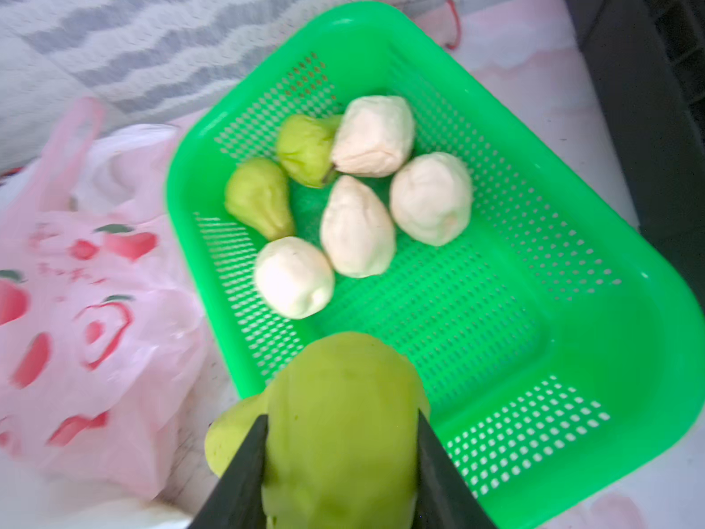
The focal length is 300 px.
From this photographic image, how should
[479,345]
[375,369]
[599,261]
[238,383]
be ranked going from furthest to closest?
[479,345]
[238,383]
[599,261]
[375,369]

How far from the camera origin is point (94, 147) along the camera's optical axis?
395 millimetres

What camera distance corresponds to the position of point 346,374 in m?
0.085

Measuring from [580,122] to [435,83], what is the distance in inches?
6.25

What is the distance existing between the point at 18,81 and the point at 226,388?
0.483m

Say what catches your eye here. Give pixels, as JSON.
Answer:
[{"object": "green mesh basket", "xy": [660, 321]}]

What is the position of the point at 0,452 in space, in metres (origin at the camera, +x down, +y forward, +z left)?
(0.171, 0.272, 0.344)

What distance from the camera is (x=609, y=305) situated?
0.669 ft

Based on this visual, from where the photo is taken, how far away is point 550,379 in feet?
0.799

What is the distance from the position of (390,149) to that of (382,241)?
0.081 metres

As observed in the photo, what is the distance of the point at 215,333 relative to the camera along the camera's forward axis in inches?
9.30

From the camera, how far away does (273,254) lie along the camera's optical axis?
0.267 m

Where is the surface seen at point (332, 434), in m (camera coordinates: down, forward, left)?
(0.039, 0.074, 0.005)

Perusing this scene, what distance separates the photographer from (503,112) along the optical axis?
216mm

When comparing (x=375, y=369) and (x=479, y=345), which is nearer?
(x=375, y=369)

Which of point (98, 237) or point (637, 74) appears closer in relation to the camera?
point (637, 74)

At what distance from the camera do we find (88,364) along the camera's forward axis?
278 mm

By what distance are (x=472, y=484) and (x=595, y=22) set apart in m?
0.349
